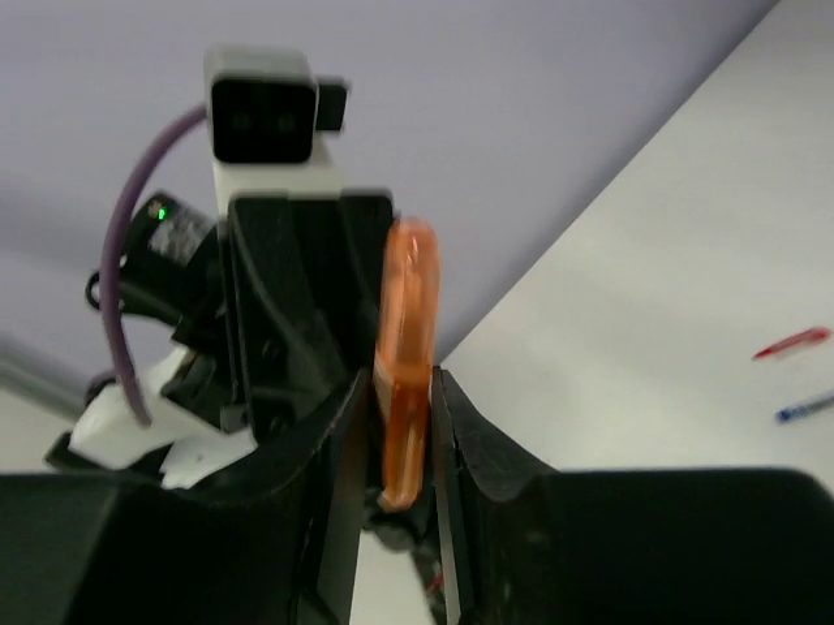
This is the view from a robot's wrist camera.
(1) What forward advance puts the fingertips level with the blue pen at pixel column 812, row 406?
Solution: approximately 3.8 in
(2) Which way to the blue pen at pixel column 812, row 406 from the tool tip, left or right?
Solution: right
(3) Is the tool tip left of the red pen at pixel column 812, row 337?
Solution: yep
(4) Determine the axial distance between the fingertips and the red pen at pixel column 812, row 337.
Solution: approximately 5.9 in
